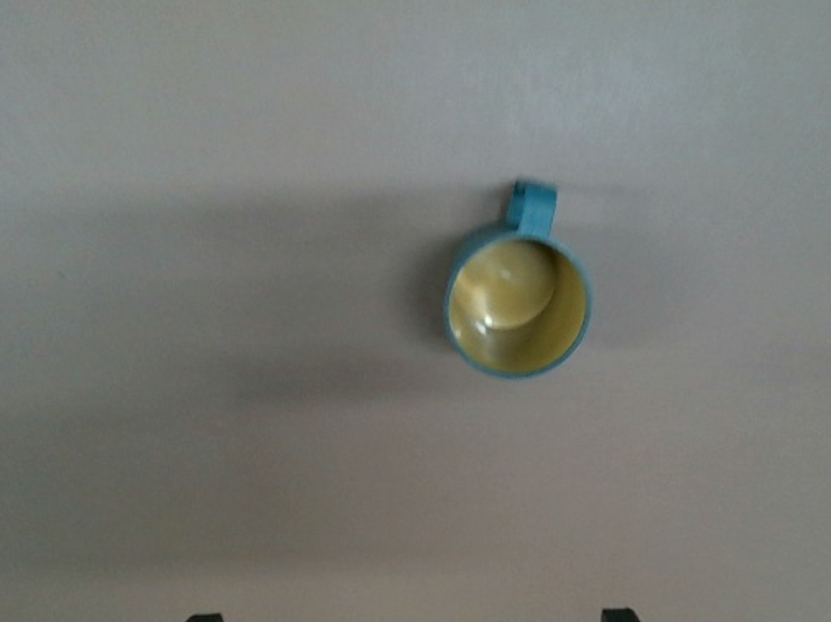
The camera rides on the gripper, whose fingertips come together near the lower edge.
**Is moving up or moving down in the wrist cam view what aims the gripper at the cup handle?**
Up

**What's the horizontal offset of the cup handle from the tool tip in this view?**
5.7 cm to the right

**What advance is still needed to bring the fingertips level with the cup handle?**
24.8 cm

